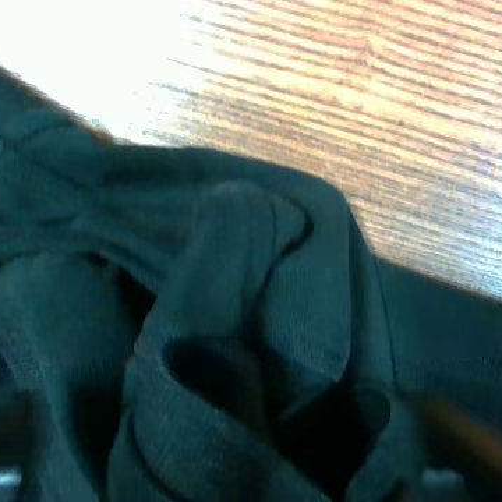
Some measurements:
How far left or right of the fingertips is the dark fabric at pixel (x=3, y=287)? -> Left by 5.5 centimeters.
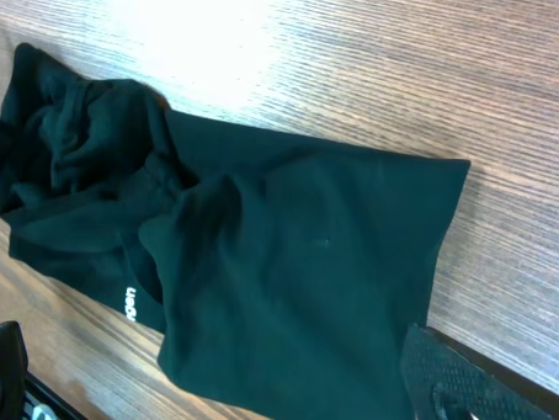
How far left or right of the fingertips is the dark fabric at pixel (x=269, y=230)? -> Right by 2.6 centimeters.
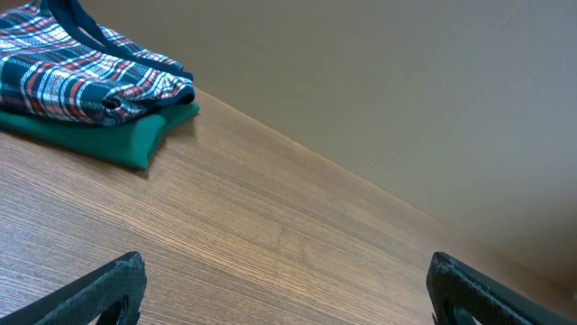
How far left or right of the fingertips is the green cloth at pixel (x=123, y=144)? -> Left by 18.0 centimeters.
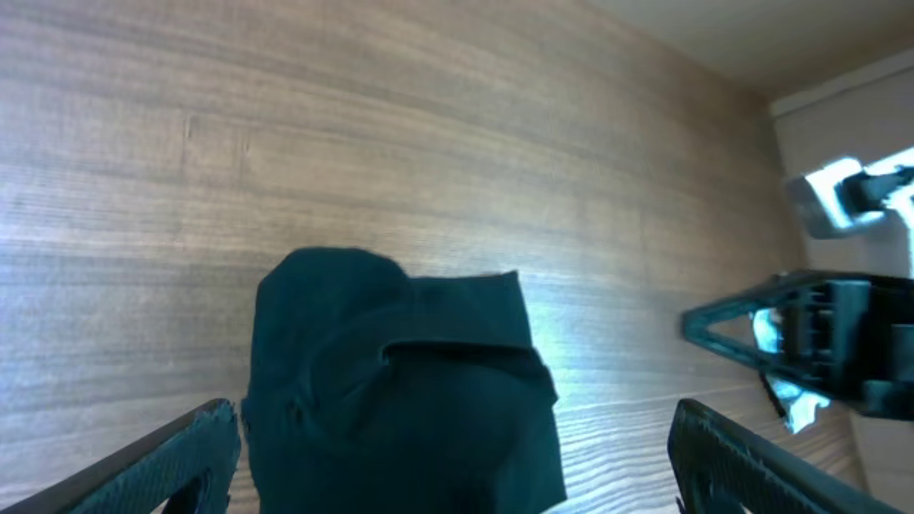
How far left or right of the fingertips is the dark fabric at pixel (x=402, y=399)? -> Left by 3.7 centimeters.
